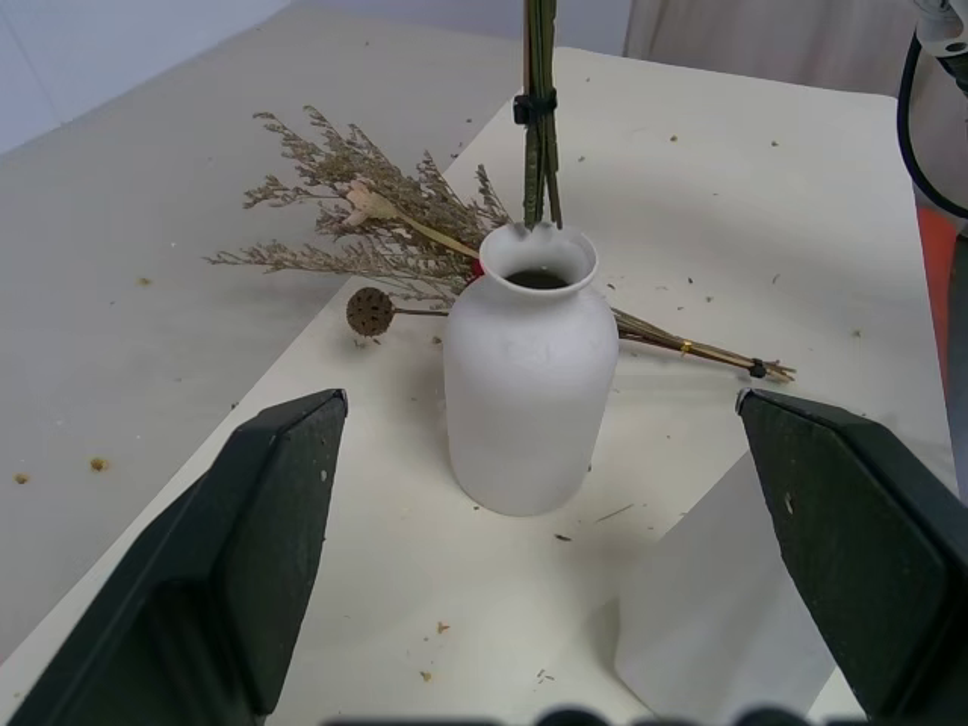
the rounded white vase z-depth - 219 millimetres.
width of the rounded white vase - 70 millimetres.
